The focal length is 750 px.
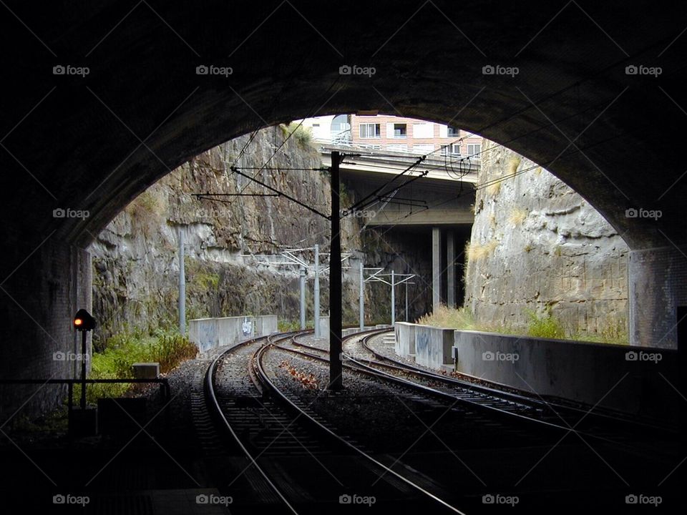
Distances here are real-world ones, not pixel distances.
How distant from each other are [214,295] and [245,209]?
36.0 feet

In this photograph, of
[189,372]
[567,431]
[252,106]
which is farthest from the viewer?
[189,372]

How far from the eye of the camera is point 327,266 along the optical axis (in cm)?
5638

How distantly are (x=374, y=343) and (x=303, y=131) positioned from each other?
107 ft

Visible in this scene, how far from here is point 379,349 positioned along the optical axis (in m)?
33.3

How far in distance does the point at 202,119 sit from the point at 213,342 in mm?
21439

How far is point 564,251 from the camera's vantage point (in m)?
23.7

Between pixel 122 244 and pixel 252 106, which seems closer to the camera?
pixel 252 106

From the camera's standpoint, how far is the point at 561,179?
65.8 feet

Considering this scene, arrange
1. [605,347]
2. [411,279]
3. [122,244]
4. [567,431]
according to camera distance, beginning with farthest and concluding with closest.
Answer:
[411,279] → [122,244] → [605,347] → [567,431]

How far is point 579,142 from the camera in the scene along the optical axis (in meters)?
17.3

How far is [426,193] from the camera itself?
63312 mm

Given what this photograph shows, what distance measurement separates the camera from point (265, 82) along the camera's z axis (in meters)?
14.2

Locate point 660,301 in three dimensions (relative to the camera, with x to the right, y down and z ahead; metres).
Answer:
(7.35, 1.02, 17.31)

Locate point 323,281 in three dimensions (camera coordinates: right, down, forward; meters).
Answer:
(-1.78, 2.09, 65.00)

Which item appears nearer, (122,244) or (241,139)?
(122,244)

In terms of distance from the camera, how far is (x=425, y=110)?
1839 centimetres

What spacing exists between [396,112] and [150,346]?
1230 cm

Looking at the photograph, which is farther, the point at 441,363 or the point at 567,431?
the point at 441,363

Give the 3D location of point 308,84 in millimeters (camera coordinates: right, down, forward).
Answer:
(-720, -3526, 15148)

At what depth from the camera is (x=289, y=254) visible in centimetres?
5094

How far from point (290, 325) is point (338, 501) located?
1994 inches

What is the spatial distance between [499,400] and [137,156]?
8698 mm
